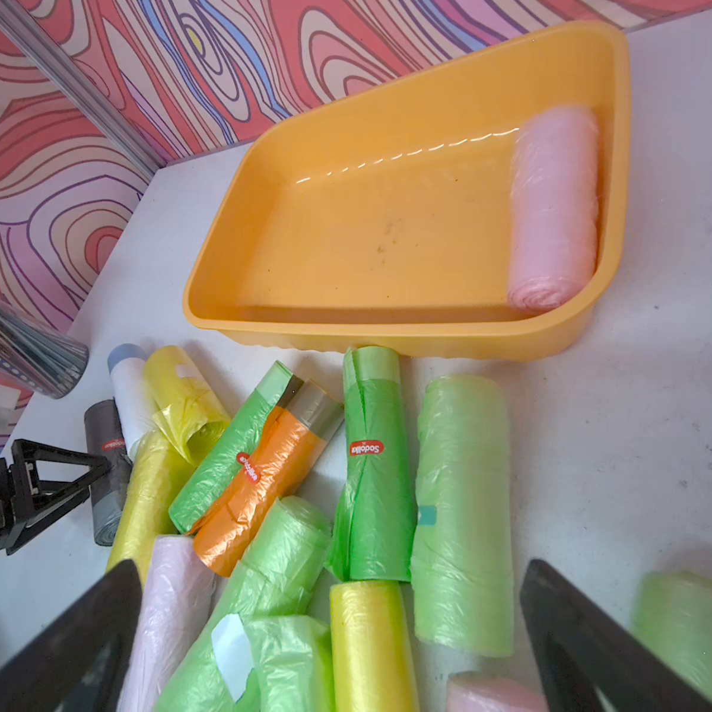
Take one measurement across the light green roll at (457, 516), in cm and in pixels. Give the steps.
Physical size ≈ 5.0 cm
Opposite edges: (418, 517), (510, 515)
Apparent size = √((510 − 418)² + (517 − 515)²) = 92 px
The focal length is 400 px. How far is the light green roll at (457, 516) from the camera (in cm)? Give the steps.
Depth = focal length × physical size / apparent size = 400 × 5.0 / 92 = 21.7 cm
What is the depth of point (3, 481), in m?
0.327
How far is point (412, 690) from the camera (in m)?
0.214
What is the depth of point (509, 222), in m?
0.333
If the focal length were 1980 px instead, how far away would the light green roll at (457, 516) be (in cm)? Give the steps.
Depth = focal length × physical size / apparent size = 1980 × 5.0 / 92 = 107.6 cm
